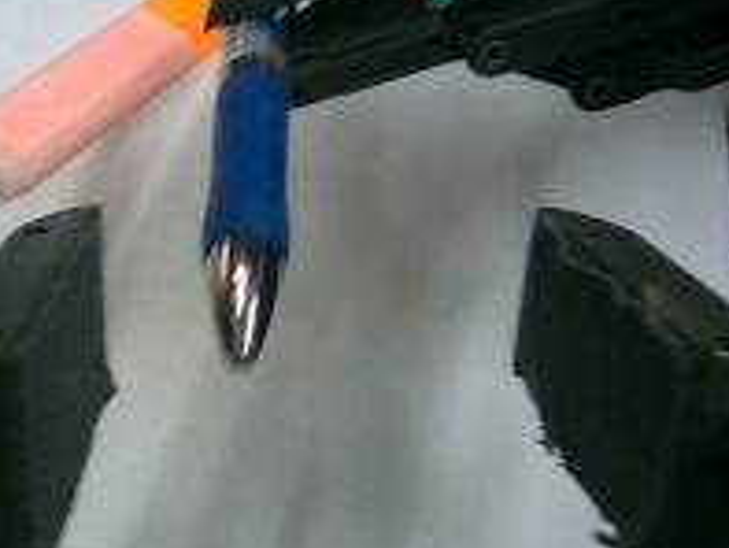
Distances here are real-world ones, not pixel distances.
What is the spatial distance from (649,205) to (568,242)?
0.671 ft

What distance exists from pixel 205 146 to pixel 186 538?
121 mm

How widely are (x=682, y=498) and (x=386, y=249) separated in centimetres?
16.9

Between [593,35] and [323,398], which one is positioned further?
[323,398]

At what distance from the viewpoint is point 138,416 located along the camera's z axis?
19.0 centimetres

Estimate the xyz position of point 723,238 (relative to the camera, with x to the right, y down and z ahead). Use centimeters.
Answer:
(11.8, -1.2, 28.9)

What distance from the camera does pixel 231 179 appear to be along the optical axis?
4.42 inches

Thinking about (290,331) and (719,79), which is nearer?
(719,79)

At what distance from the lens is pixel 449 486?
205 mm

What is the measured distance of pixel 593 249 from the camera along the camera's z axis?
0.095 m

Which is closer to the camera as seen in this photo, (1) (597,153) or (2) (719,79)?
(2) (719,79)

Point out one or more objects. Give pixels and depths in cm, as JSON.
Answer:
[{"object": "pen", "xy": [249, 168], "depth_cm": 11.4}]

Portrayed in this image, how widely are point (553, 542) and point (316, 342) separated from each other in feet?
0.246

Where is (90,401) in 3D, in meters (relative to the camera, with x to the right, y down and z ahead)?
(-0.031, 0.015, 0.089)

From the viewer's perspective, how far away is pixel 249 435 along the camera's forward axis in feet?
0.645

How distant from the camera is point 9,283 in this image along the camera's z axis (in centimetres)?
7.9

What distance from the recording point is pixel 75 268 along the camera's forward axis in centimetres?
8.4

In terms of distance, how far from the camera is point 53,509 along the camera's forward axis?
0.077 meters
